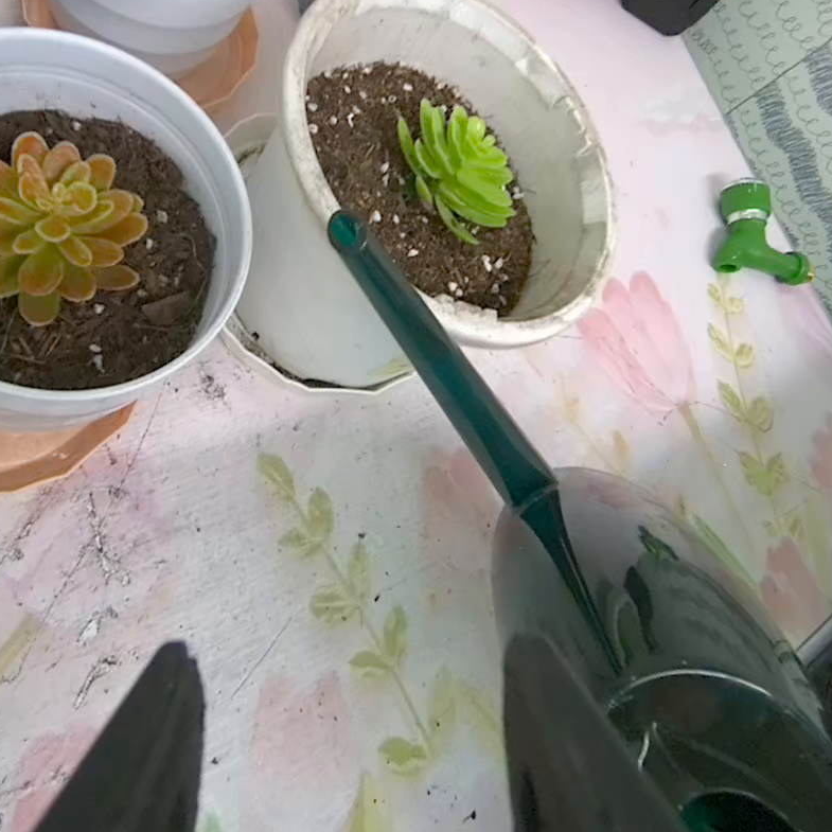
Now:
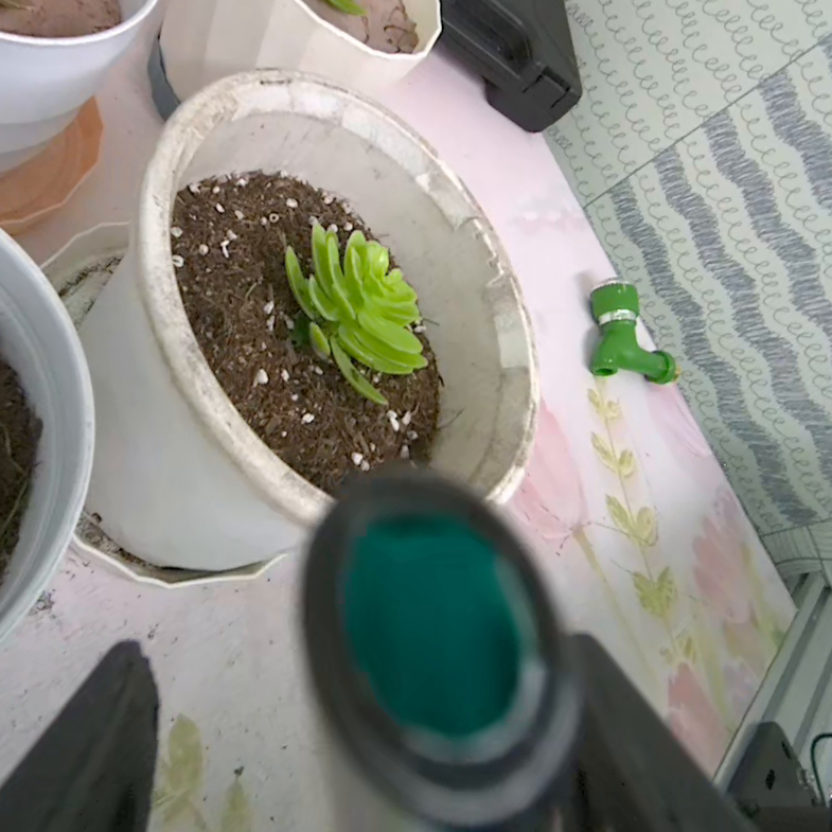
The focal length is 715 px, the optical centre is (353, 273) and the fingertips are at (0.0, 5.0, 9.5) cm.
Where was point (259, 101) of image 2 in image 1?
out of view
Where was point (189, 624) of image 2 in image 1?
[325, 425]
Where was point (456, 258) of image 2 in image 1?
[550, 132]
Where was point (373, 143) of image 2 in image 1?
[478, 33]
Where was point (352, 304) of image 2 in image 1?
[452, 165]
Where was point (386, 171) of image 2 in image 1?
[490, 58]
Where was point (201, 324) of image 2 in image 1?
[330, 175]
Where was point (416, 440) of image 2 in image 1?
[506, 281]
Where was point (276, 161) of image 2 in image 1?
[395, 52]
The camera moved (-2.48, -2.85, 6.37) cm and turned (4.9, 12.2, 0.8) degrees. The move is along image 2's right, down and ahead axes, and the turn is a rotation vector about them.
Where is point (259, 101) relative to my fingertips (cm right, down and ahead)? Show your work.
In image 1: out of view, so can't triangulate
Estimated depth ≈ 25.7 cm
Right of the camera ≈ -3.4 cm
Down from the camera ≈ -5.8 cm
From the fingertips = (right, down, depth) - fingertips = (-3.4, -5.8, 25.7) - (0.0, 5.0, 9.5) = (-3.4, -10.8, 16.2) cm
Between the fingers? no
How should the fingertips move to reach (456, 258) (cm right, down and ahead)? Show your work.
In image 1: (550, 132)
Lens distortion: small
Without the rotation = (550, 132) rotated by (-4.9, -12.2, -0.8) degrees = (390, 197)
Shift in x = 390 - 456 = -66 px
Pixels from centre = 390 - 353 = 37 px
Depth = (focal length * move right - pixels from centre * move ahead) / shift = (715 * (-2.48) - 37 * 6.37) / (-66) = (-1773.2 - 235.69) / (-66) = -2008.89 / (-66) = 30.4 cm
Right of the camera = (x - centre x) * depth / focal length = (456 - 353) * 30.4 / 715 = 4.4 cm
Down from the camera = (y - centre y) * depth / focal length = (258 - 273) * 30.4 / 715 = -0.6 cm
From the fingertips = (right, down, depth) - fingertips = (4.4, -0.6, 30.4) - (0.0, 5.0, 9.5) = (4.4, -5.6, 20.9) cm
Between the fingers? no
